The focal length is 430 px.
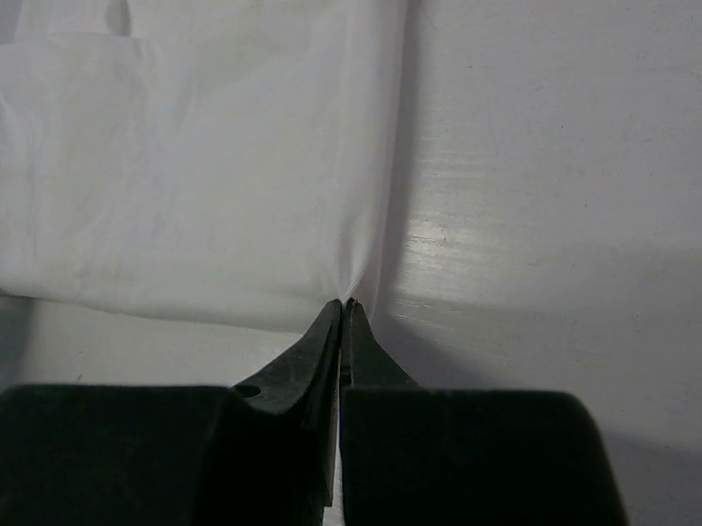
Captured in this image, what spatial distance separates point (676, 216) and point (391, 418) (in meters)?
0.125

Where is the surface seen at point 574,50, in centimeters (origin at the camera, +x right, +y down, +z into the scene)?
(6.9, -6.8, 13.8)

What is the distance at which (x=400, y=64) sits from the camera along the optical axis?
0.536 ft

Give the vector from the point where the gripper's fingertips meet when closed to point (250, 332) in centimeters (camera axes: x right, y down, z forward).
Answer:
(-3.9, 1.1, 2.7)

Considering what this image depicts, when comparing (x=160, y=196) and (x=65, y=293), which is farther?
(x=65, y=293)

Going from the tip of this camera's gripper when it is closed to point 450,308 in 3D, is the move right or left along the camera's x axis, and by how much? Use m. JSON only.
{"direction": "right", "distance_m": 0.035}

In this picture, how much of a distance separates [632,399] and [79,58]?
305mm

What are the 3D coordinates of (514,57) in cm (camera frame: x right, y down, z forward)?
(5.3, -6.9, 14.6)

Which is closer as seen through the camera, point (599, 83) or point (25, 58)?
point (599, 83)

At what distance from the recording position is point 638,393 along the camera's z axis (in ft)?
0.384

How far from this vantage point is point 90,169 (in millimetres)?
225

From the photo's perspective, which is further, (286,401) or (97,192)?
(97,192)

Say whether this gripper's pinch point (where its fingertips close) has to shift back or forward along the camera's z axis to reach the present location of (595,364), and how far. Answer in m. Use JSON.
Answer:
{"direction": "back", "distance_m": 0.026}

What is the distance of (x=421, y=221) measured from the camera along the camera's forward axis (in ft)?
0.498

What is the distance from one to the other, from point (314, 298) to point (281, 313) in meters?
0.017

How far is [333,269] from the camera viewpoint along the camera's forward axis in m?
0.155

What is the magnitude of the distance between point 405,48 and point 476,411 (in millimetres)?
162

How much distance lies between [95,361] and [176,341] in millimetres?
58

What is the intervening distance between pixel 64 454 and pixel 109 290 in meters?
0.201

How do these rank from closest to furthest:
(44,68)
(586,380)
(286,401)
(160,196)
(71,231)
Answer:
(286,401)
(586,380)
(160,196)
(71,231)
(44,68)

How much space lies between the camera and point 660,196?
12.2 cm

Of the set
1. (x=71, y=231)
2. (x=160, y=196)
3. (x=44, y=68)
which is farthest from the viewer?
(x=44, y=68)

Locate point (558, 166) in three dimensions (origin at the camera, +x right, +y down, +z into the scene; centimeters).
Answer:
(6.3, -3.0, 13.5)

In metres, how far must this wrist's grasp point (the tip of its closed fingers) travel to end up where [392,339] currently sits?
0.019

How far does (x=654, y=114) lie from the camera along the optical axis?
0.411ft

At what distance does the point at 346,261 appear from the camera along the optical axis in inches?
6.07

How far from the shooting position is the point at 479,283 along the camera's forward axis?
0.460ft
